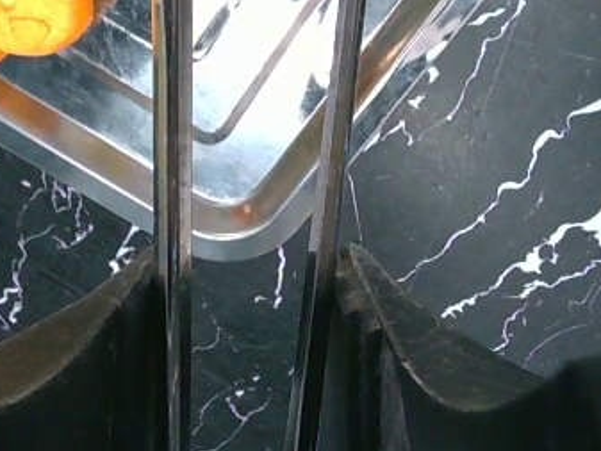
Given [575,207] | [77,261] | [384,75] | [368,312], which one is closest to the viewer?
[368,312]

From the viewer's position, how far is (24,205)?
0.947 ft

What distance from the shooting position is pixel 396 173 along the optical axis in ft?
0.859

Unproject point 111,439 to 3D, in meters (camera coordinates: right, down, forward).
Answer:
(-0.023, 0.026, 0.088)

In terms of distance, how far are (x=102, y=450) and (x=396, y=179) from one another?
19.4 centimetres

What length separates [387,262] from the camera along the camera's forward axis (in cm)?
28.5

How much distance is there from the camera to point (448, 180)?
262 millimetres

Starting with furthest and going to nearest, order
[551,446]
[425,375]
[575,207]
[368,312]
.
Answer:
[575,207]
[368,312]
[425,375]
[551,446]

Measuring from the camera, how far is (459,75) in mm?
239

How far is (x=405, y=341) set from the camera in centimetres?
9.0

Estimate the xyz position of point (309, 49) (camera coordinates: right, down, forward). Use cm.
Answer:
(0.3, -6.1, 23.9)

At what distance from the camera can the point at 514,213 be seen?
0.266m

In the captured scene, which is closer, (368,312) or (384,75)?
(368,312)

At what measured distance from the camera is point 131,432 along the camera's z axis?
3.96 inches

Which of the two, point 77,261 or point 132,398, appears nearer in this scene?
point 132,398

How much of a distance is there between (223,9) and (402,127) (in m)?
0.075

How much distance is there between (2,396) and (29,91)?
21.7 cm

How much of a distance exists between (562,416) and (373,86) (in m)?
0.212

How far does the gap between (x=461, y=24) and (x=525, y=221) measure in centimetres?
8.3

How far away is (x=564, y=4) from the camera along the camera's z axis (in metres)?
0.222

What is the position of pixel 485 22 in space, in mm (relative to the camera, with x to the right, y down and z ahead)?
(61, -67, 228)

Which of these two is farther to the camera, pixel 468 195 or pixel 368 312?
pixel 468 195

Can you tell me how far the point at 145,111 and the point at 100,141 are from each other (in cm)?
2.3
